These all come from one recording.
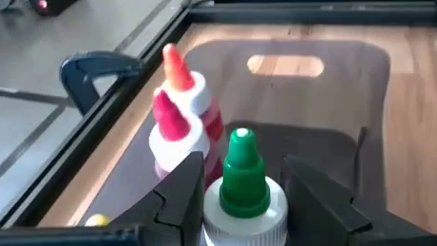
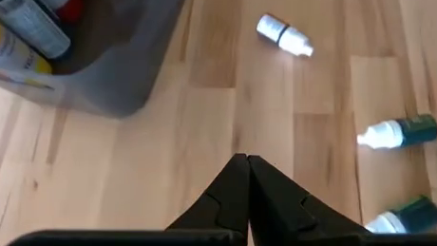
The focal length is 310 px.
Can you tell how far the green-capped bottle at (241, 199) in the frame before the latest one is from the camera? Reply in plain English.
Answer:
The range from the camera to the green-capped bottle at (241, 199) in the frame before the latest one is 87 millimeters.
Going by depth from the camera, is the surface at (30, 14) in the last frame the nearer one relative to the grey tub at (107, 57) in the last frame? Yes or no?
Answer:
no
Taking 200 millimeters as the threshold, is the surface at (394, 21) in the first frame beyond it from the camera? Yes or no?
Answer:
yes
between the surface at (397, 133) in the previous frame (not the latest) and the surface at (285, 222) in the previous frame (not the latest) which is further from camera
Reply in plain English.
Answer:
Out of the surface at (397, 133) in the previous frame (not the latest) and the surface at (285, 222) in the previous frame (not the latest), the one further from the camera is the surface at (397, 133) in the previous frame (not the latest).
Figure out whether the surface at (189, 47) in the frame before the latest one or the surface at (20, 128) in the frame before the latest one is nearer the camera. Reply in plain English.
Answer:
When the surface at (20, 128) in the frame before the latest one and the surface at (189, 47) in the frame before the latest one are compared by distance to the camera, the closer is the surface at (189, 47) in the frame before the latest one.
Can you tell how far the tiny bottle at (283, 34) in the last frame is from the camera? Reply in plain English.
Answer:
The z-distance from the camera to the tiny bottle at (283, 34) in the last frame is 236 millimeters.
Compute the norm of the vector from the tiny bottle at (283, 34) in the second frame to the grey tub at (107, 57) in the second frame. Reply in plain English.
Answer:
Going straight from the tiny bottle at (283, 34) in the second frame to the grey tub at (107, 57) in the second frame covers 131 millimeters.
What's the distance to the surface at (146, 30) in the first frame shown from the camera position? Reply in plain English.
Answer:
Looking through the camera, the surface at (146, 30) in the first frame shown is about 2450 millimeters away.
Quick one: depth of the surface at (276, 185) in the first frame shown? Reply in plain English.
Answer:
The surface at (276, 185) in the first frame shown lies at roughly 97 millimeters from the camera.
